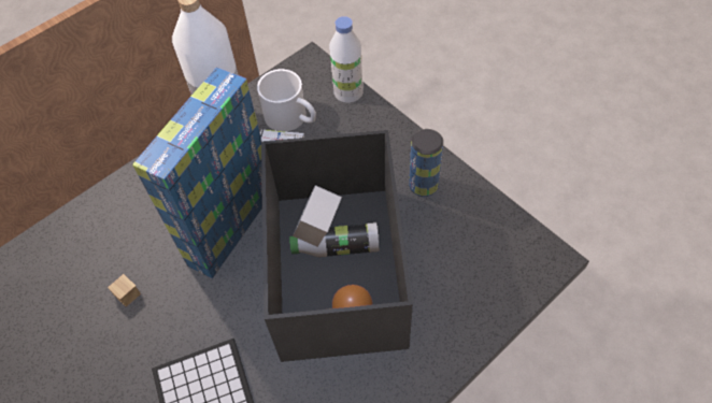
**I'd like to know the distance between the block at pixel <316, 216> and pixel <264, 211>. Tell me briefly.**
0.09 metres

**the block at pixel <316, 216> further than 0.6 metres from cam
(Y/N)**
Y

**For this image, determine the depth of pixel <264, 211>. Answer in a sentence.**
It's about 1.01 metres away.

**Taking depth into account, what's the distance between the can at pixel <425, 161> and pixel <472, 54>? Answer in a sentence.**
My estimate is 1.63 metres.

